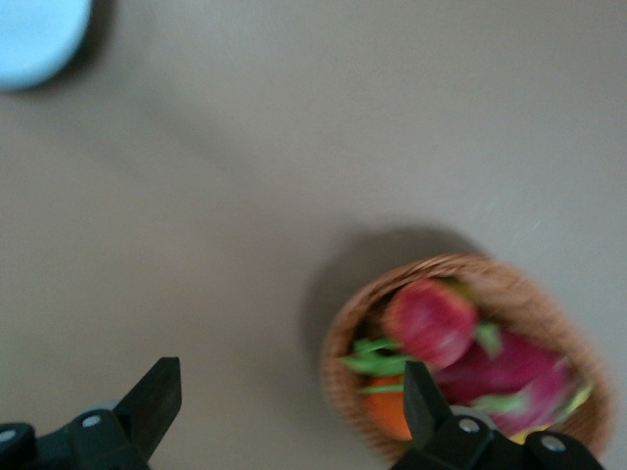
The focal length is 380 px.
How should the TCP move, along its own three axes, to reach the blue plate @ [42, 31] (m)? Answer: left by 0.242, up by 0.236, forward by 0.204
How much do the fingers need to go left or right to get in line with the basket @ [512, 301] (m)? Answer: right by 0.201
With 0.1 m more along my pointing direction, would I still be short of the basket? Answer: Yes
